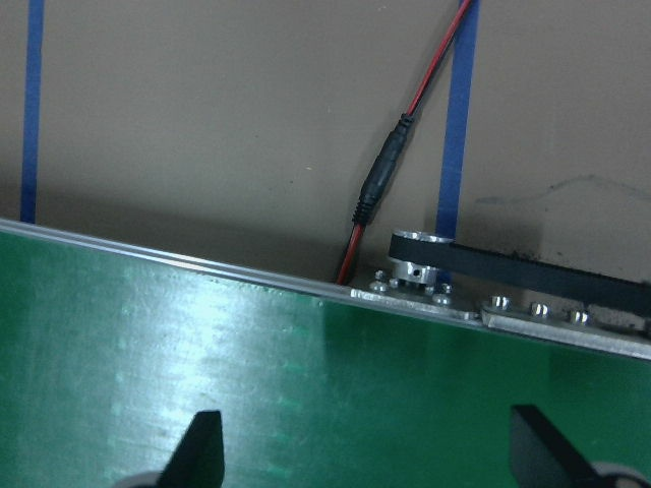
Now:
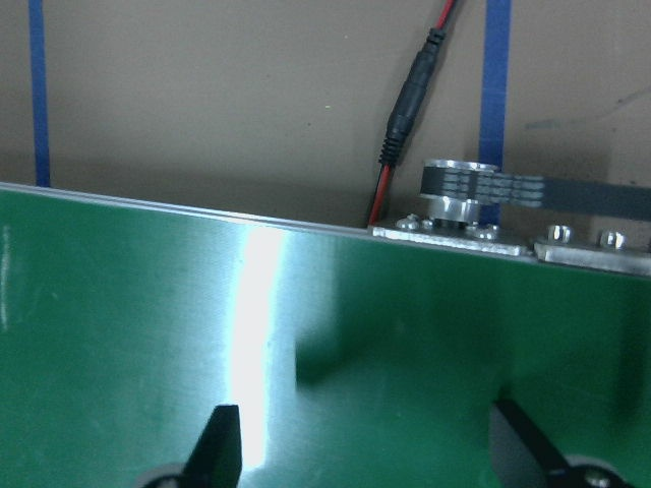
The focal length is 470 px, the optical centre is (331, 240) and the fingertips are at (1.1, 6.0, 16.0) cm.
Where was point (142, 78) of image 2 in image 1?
[137, 125]
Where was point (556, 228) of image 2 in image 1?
[498, 298]
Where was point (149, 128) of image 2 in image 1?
[139, 171]
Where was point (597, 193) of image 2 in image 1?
[530, 272]
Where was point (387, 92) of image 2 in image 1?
[361, 160]
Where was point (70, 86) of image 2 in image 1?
[64, 126]
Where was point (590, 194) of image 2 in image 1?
[525, 272]
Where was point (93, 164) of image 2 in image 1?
[80, 199]
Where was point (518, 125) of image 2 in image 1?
[470, 199]
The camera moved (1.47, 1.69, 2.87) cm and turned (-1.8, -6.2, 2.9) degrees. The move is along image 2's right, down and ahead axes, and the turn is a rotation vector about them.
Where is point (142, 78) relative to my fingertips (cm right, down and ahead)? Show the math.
In image 1: (137, 125)
Lens distortion: small
With the camera's turn undone = (137, 125) rotated by (1.8, 6.2, -2.9) degrees = (187, 122)
Disparity in x = 187 − 142 = 45 px
Pixels from centre = 187 − 331 = -144 px
Depth = (focal length × move right − pixels from centre × move ahead) ÷ disparity = (470 × 1.47 − (-144) × 2.87) ÷ 45 = (690.9 − (-413.28)) ÷ 45 = 1104.18 ÷ 45 = 24.5 cm
Right of the camera = (x − centre x) × depth ÷ focal length = (142 − 331) × 24.5 ÷ 470 = -9.9 cm
Down from the camera = (y − centre y) × depth ÷ focal length = (78 − 240) × 24.5 ÷ 470 = -8.4 cm
Offset = (right, down, depth) − fingertips = (-9.9, -8.4, 24.5) − (1.1, 6.0, 16.0) = (-11.0, -14.4, 8.5) cm
Would the fingertips close on that exact spot? no
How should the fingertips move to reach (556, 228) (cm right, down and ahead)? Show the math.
In image 1: (498, 298)
Lens distortion: small
With the camera's turn undone = (498, 298) rotated by (1.8, 6.2, -2.9) degrees = (560, 275)
Disparity in y = 275 − 228 = 47 px
Pixels from centre = 275 − 240 = 35 px
Depth = (focal length × move down − pixels from centre × move ahead) ÷ disparity = (470 × 1.69 − 35 × 2.87) ÷ 47 = (794.3 − 100.45) ÷ 47 = 693.85 ÷ 47 = 14.8 cm
Right of the camera = (x − centre x) × depth ÷ focal length = (556 − 331) × 14.8 ÷ 470 = 7.1 cm
Down from the camera = (y − centre y) × depth ÷ focal length = (228 − 240) × 14.8 ÷ 470 = -0.4 cm
Offset = (right, down, depth) − fingertips = (7.1, -0.4, 14.8) − (1.1, 6.0, 16.0) = (6.0, -6.4, -1.2) cm
Would the fingertips close on that exact spot? no
